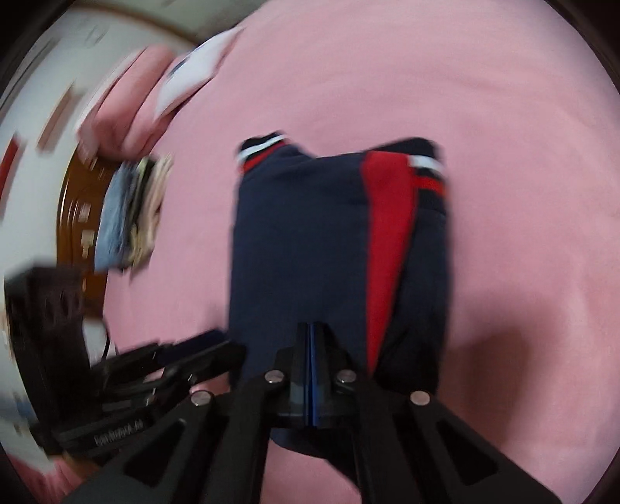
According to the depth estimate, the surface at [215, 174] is 32.0 cm from the camera.
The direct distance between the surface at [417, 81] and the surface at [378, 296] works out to 18.6 cm.
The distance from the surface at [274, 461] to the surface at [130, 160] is 159.0 cm.
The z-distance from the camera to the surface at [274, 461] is 17.5 cm.
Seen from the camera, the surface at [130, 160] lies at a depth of 102.6 cm.
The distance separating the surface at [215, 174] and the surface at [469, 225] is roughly 33.4 cm.
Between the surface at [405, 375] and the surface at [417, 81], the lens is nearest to the surface at [405, 375].
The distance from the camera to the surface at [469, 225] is 11.7 cm.
